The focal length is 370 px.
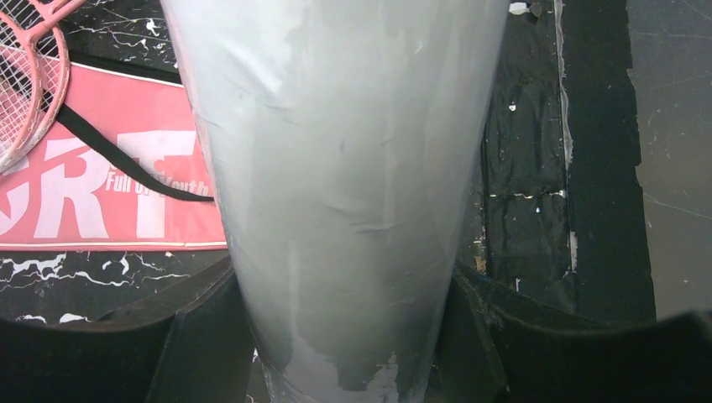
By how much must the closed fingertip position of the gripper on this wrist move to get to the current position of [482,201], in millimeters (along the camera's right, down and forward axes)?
(117, -21, 165)

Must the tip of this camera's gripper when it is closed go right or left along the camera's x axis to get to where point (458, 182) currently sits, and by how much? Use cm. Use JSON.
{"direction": "right", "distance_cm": 2.4}

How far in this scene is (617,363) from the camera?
0.045m

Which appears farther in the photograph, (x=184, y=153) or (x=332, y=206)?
(x=184, y=153)

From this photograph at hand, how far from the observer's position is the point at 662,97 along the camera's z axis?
0.292 meters

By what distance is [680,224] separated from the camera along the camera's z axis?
0.281 meters

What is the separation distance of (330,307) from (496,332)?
35 millimetres

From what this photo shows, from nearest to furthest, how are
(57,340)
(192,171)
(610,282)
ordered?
(57,340) → (610,282) → (192,171)

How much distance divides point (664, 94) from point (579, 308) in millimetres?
187

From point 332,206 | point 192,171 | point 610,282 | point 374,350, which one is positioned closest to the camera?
point 332,206

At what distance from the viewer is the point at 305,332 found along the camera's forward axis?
3.39 inches

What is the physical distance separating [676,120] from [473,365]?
0.325 metres

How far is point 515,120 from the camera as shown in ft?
1.021

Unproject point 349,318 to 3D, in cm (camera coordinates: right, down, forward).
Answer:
(0.0, 2.6, 8.3)

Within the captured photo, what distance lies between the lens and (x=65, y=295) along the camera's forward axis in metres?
0.359

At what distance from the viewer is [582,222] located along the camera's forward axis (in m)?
0.292

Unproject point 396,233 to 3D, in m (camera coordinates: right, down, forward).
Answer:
(0.009, 0.006, 0.072)

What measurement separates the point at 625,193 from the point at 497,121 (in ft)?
0.380

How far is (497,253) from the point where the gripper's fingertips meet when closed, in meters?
0.203

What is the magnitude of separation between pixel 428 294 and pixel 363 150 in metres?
0.043

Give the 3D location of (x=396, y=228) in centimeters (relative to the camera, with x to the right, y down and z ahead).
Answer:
(0.9, 0.5, 7.1)

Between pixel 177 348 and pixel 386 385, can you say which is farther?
pixel 386 385

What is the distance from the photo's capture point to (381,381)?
0.329ft

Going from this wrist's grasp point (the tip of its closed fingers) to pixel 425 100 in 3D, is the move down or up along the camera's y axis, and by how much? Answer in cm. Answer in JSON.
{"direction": "up", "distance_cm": 3.5}

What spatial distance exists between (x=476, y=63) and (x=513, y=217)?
27.3 cm

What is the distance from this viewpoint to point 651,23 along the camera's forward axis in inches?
11.74
